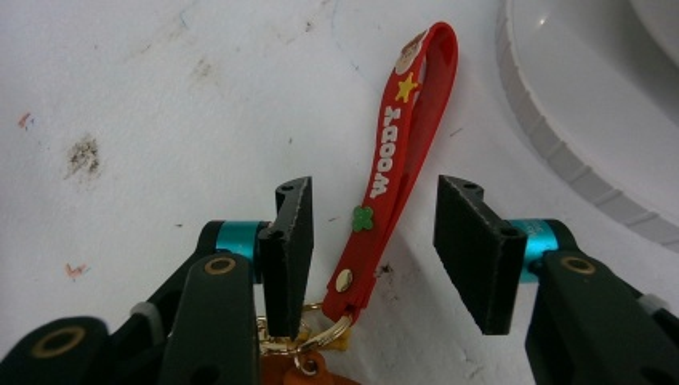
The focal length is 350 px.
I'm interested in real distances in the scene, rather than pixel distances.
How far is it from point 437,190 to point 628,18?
3.23 inches

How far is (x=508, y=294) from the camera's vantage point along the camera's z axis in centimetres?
7.1

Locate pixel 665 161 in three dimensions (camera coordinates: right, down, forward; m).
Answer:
(0.091, -0.009, 0.097)

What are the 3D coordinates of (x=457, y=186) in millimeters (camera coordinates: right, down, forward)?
(29, -1, 86)

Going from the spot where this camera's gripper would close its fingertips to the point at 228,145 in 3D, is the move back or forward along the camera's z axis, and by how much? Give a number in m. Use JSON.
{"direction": "forward", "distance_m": 0.038}

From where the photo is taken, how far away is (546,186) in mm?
114

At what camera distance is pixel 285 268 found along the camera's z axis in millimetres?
71

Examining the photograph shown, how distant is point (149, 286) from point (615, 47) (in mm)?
185

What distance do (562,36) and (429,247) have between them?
82 millimetres

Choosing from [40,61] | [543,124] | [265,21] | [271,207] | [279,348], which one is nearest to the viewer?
[279,348]

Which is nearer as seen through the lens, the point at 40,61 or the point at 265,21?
the point at 265,21

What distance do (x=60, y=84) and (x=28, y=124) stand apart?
0.089 feet

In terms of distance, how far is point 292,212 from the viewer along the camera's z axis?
0.080m

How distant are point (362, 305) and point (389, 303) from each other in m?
0.011

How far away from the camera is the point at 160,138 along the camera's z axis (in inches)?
6.31

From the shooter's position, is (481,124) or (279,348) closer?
(279,348)

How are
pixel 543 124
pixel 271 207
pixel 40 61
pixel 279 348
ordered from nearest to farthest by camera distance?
pixel 279 348 < pixel 543 124 < pixel 271 207 < pixel 40 61

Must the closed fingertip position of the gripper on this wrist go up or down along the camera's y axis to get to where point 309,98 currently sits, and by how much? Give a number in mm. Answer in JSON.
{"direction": "up", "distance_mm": 46}

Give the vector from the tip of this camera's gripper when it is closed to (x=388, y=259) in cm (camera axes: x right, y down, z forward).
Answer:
(0.8, 1.6, 0.7)

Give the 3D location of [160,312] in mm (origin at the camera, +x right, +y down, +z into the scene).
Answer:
(-33, 22, 64)

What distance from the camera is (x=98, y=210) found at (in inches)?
6.21

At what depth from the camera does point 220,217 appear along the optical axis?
0.141 meters

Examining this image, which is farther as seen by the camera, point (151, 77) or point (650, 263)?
point (151, 77)

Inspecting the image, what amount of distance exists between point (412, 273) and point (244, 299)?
0.072 m

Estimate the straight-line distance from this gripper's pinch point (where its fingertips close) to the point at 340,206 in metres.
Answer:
0.019

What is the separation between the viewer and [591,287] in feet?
0.197

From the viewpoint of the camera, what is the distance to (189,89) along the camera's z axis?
0.165m
